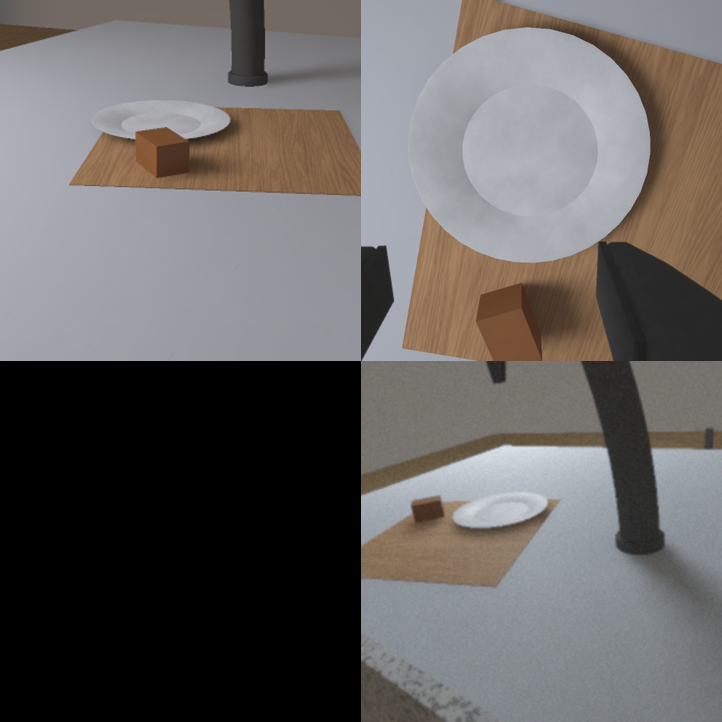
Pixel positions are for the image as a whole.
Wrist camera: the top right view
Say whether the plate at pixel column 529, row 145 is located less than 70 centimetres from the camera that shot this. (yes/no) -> yes
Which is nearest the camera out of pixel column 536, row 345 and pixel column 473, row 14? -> pixel column 473, row 14
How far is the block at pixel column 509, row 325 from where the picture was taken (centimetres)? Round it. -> 42
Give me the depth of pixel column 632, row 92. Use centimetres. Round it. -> 38
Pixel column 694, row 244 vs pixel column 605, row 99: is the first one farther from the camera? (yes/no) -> yes
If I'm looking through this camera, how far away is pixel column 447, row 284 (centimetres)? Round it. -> 45
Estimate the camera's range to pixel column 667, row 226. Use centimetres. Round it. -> 44
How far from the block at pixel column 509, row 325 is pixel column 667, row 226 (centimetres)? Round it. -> 21
